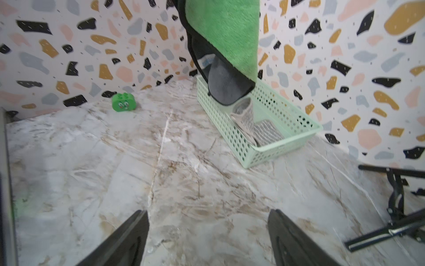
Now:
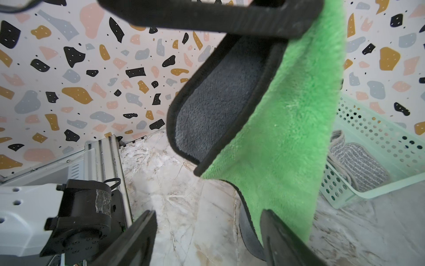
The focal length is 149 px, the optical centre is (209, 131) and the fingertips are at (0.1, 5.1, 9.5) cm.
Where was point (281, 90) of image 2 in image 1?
out of view
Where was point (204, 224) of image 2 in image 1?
[115, 195]
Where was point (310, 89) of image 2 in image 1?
out of view
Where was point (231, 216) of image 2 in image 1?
[149, 184]
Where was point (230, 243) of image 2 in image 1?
[142, 208]
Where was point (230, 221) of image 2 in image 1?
[146, 189]
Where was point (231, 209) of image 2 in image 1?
[150, 177]
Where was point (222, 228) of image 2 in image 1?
[136, 196]
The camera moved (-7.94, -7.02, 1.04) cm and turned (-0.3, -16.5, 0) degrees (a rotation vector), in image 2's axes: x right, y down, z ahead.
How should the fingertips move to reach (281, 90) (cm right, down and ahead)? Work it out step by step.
Match in image 1: out of view, so can't triangulate
Estimated depth ≈ 8.7 cm
Right of the camera ≈ 4.2 cm
Down from the camera ≈ -2.2 cm
From the fingertips = (right, down, depth) - fingertips = (4.2, -2.2, 8.7) - (0.1, 5.1, 9.5) = (4.1, -7.3, -0.8) cm
Would closing now pinch that exact spot? no
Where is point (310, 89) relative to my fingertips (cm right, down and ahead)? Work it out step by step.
Match in image 1: out of view, so can't triangulate
Estimated depth ≈ 7.6 cm
Right of the camera = (x - centre x) · depth / focal length = (310 - 209) · 7.6 / 149 = 5.2 cm
Down from the camera = (y - centre y) · depth / focal length = (89 - 131) · 7.6 / 149 = -2.1 cm
From the fingertips = (right, down, depth) - fingertips = (5.2, -2.1, 7.6) - (0.1, 5.1, 9.5) = (5.1, -7.2, -1.9) cm
Would closing now pinch that exact spot? no
